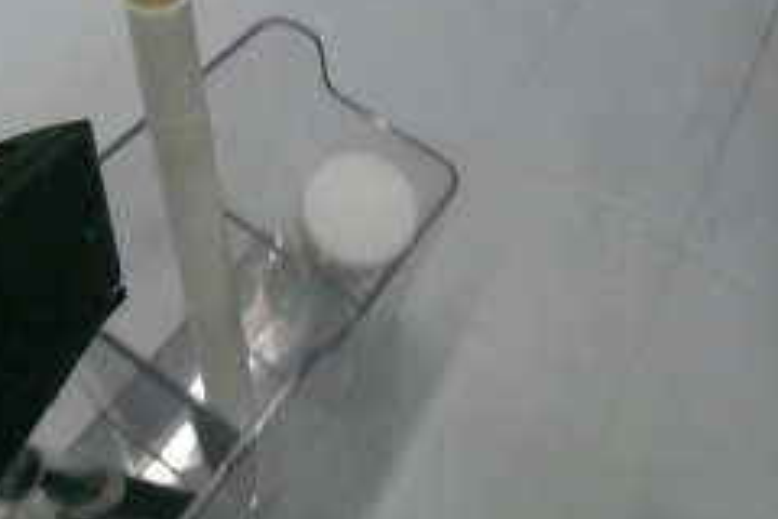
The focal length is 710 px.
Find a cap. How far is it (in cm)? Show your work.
Pixel: (358, 215)
Edges: (319, 270), (391, 162)
Size in the image = sqrt((391 - 319)**2 + (270 - 162)**2) = 130 px
Actual size ~ 2.9 cm
Depth = focal length * actual size / size in the image = 710 * 2.9 / 130 = 15.8 cm
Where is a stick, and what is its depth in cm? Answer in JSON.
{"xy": [189, 218], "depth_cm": 15.8}
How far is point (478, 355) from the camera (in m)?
0.247
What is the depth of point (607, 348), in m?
0.257
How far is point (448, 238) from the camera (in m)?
0.270
